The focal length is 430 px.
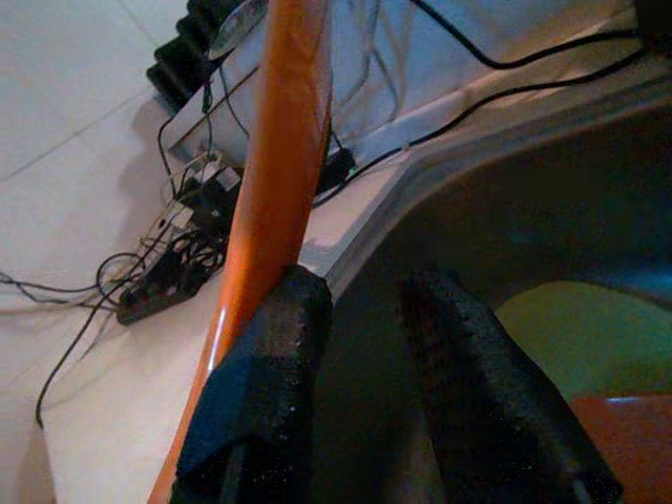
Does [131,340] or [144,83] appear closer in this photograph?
[131,340]

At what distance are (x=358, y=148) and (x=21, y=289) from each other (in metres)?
0.64

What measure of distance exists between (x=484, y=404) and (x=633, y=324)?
33.6cm

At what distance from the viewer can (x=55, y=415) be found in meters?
0.59

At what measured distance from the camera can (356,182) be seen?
1.759 ft

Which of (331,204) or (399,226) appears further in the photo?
(331,204)

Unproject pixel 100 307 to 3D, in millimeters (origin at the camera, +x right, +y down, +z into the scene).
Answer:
(-448, 121, 782)

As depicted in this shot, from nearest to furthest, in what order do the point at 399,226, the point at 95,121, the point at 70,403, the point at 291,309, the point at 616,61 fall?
1. the point at 291,309
2. the point at 616,61
3. the point at 399,226
4. the point at 70,403
5. the point at 95,121

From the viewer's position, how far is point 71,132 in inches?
31.31

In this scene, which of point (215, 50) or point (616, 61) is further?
point (215, 50)

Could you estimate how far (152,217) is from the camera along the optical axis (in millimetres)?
862

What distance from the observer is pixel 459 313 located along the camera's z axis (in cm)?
7.5

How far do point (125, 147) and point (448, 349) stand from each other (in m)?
0.92

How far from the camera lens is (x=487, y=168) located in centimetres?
37.4

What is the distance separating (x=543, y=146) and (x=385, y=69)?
0.23 meters

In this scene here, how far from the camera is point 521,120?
349 mm

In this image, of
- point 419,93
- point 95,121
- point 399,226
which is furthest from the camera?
point 95,121

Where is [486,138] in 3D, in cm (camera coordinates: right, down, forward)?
(13.5, -9.4, 36.9)

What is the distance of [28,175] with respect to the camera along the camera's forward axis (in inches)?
29.54

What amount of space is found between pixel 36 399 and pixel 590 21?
3.103 ft

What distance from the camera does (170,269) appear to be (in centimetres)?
65.9

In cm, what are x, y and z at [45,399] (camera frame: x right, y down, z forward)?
(-49.7, 26.8, 70.2)

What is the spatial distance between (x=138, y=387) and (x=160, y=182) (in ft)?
1.74
